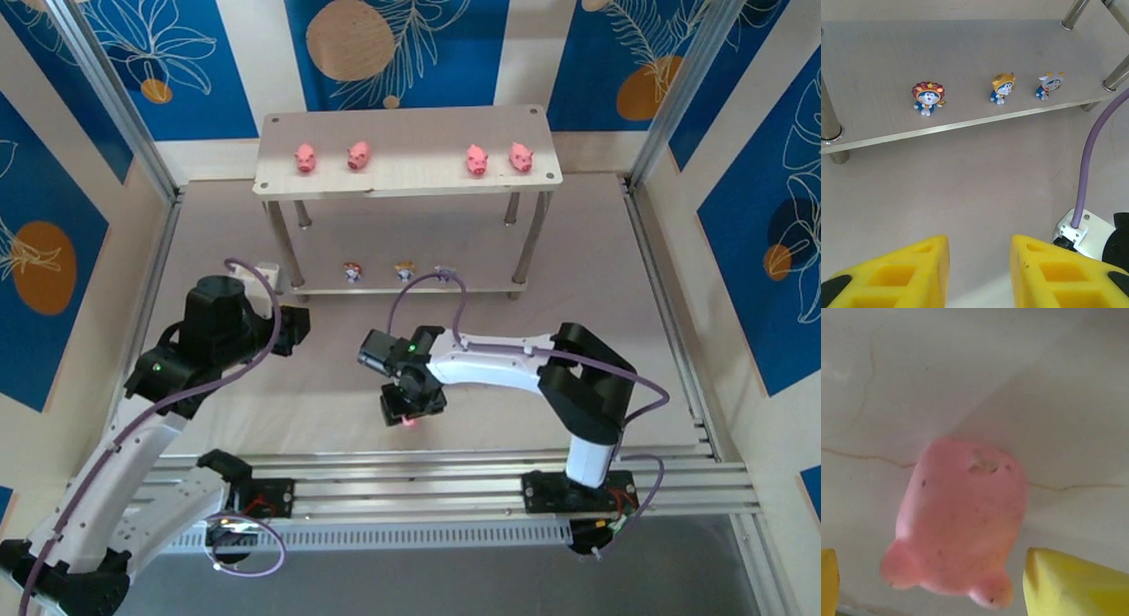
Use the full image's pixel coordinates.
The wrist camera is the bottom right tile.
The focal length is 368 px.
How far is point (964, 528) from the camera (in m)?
0.09
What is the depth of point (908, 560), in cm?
9.1
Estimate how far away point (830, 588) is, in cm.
8.9
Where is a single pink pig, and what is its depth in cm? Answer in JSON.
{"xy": [956, 529], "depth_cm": 8.7}
